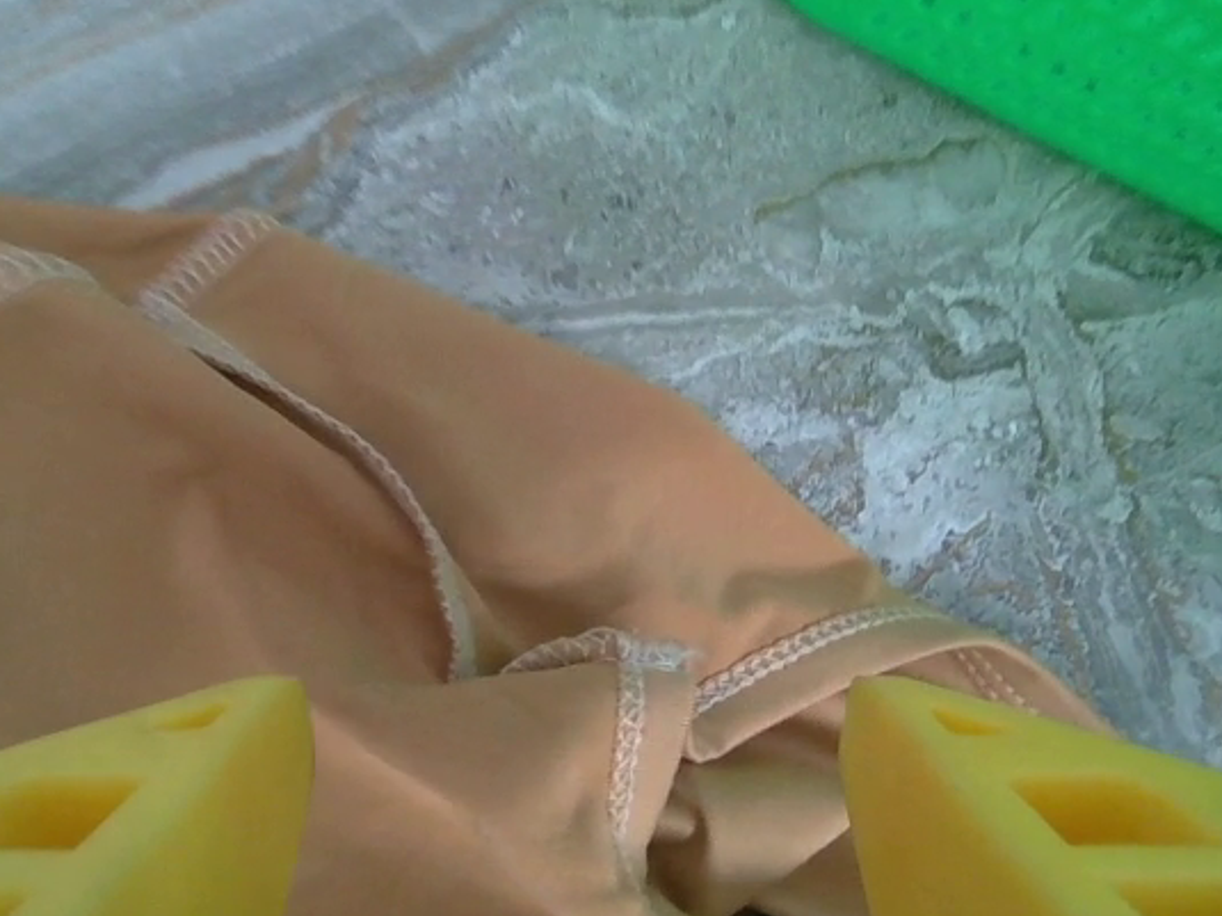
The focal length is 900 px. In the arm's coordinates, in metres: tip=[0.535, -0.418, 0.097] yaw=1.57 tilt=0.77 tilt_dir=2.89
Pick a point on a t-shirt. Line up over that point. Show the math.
T-shirt: pixel (622, 686)
Going straight down, the gripper lands at: (513, 707)
Offset right in the picture ≈ 0.017 m
Offset up in the picture ≈ 0.003 m
Picture right, in the arm's axes = (cos(yaw), sin(yaw)) = (cos(1.57), sin(1.57)) = (0.001, 1.000)
Picture up, in the arm's axes = (-sin(yaw), cos(yaw)) = (-1.000, 0.001)
Move = offset right × picture right + offset up × picture up = 0.017 × (0.001, 1.000) + 0.003 × (-1.000, 0.001) = (-0.003, 0.017) m
Target = tip + move = (0.535, -0.418) + (-0.003, 0.017) = (0.532, -0.401) m
Length of the move = √((-0.003)² + 0.017²) = 0.017 m
Already lined up (within 0.02 m)? 0.017 < 0.02, so yes
